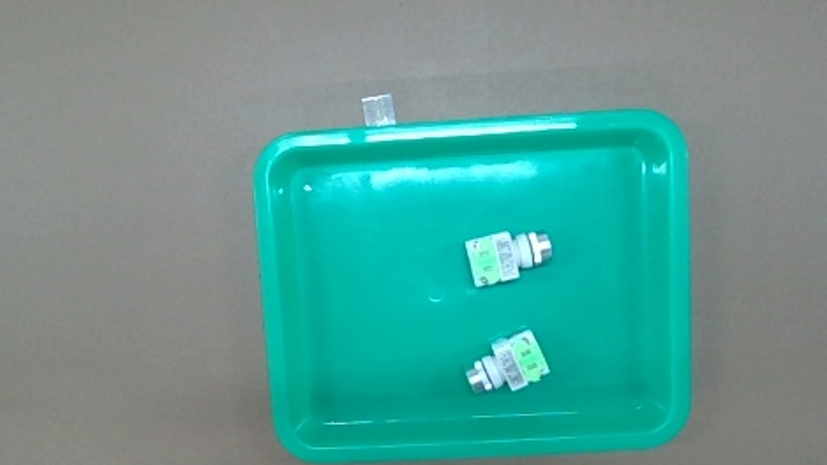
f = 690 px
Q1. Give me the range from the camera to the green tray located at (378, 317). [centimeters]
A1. approx. 56.6 centimeters

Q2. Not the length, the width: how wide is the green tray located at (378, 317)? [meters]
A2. approx. 0.333 meters

